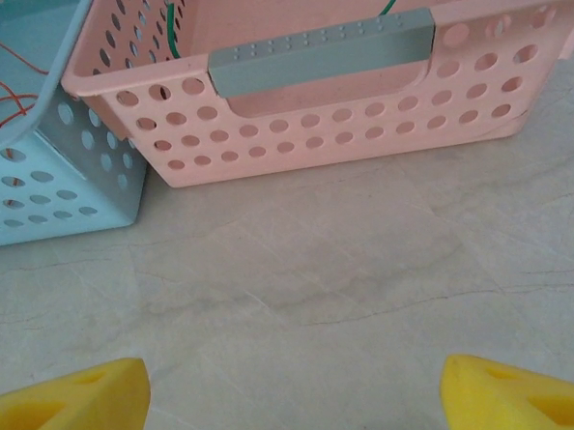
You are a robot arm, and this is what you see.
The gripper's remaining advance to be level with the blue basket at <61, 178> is 91 mm.
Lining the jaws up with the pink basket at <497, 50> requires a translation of 78 mm to the right and 72 mm up.
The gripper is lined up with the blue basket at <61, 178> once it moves 102 mm to the left and 21 mm up.
